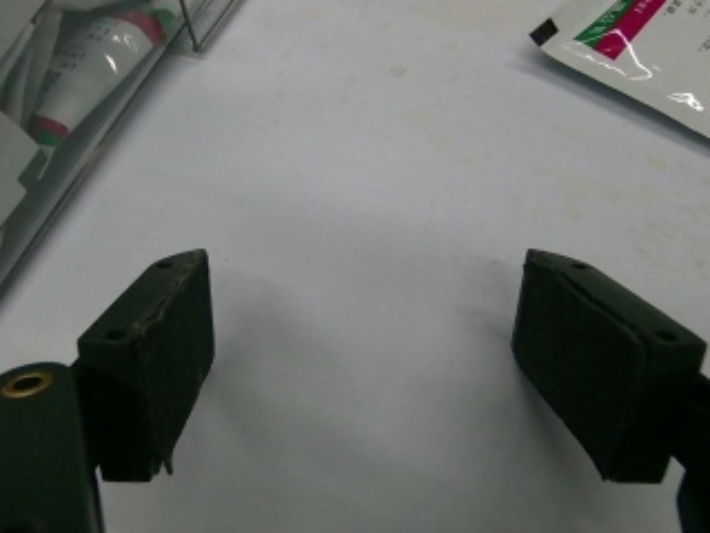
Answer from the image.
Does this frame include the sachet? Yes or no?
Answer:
yes
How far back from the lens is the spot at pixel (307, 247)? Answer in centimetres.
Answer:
~12.2 cm
